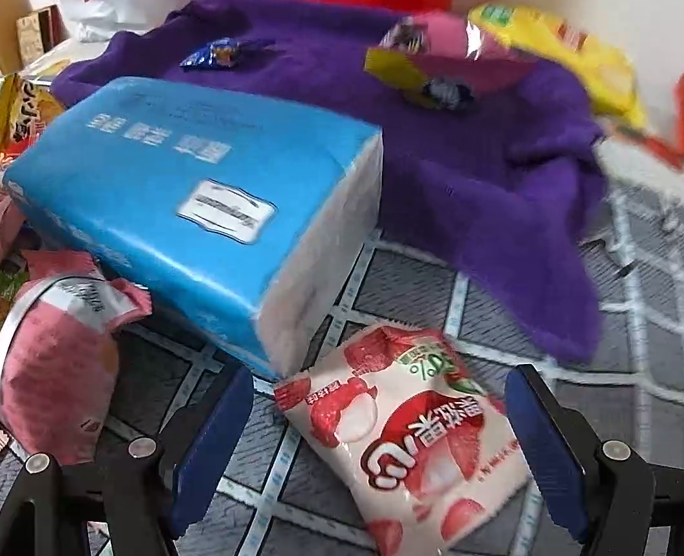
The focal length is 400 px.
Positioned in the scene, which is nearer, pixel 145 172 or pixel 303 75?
pixel 145 172

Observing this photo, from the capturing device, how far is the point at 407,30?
0.211 meters

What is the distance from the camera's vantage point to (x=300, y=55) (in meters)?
0.285

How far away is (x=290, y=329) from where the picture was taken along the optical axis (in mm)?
118

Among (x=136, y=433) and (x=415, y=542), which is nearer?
(x=415, y=542)

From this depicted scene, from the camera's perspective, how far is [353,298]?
15.9 cm

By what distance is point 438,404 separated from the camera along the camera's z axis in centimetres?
11.5

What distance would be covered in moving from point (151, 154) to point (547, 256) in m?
0.150

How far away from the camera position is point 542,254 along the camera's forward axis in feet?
0.458

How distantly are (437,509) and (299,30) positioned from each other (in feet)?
1.205

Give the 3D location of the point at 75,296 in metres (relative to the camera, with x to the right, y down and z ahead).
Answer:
(-0.081, 0.006, 0.101)

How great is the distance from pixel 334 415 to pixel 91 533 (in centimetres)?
10.1

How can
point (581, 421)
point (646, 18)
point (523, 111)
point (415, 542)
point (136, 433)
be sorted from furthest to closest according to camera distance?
point (646, 18) > point (523, 111) > point (136, 433) > point (415, 542) > point (581, 421)

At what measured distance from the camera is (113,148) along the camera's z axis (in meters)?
0.125

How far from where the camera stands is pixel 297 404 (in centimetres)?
12.3

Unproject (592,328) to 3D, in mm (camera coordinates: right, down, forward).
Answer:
(103, 22, 141)

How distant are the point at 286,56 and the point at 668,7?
0.388m

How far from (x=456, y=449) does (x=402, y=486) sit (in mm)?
20

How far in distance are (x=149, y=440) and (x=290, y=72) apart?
268 mm

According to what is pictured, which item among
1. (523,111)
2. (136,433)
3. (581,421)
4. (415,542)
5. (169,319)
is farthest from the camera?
(523,111)

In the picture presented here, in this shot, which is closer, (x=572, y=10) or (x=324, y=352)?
(x=324, y=352)

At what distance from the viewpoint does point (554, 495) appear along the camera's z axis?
0.070 m

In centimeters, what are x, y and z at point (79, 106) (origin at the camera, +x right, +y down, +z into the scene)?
(-12.8, -7.9, 14.7)
